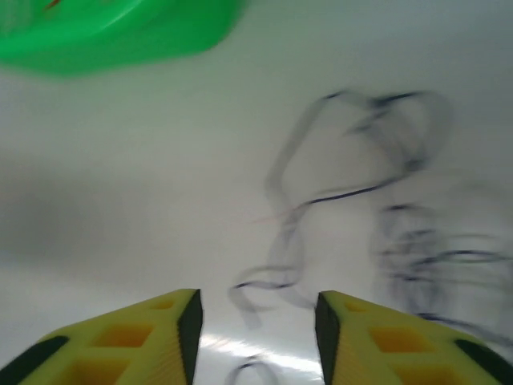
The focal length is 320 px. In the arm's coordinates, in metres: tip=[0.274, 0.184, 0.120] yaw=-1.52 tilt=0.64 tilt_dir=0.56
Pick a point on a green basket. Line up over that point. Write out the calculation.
Green basket: pixel (58, 36)
Where the gripper would land: (318, 261)
Offset right in the image ~ -0.112 m
Offset up in the image ~ 0.116 m
Image right, in the arm's axes = (cos(yaw), sin(yaw)) = (cos(-1.52), sin(-1.52)) = (0.051, -0.999)
Image up, in the arm's axes = (-sin(yaw), cos(yaw)) = (0.999, 0.051)
Move = offset right * image right + offset up * image up = -0.112 * (0.051, -0.999) + 0.116 * (0.999, 0.051) = (0.110, 0.118) m
Goal = tip + move = (0.274, 0.184) + (0.110, 0.118) = (0.384, 0.302) m
Length of the move = sqrt(0.110**2 + 0.118**2) = 0.161 m
Lined up before moving (within 0.02 m)? 0.161 >= 0.02, so no
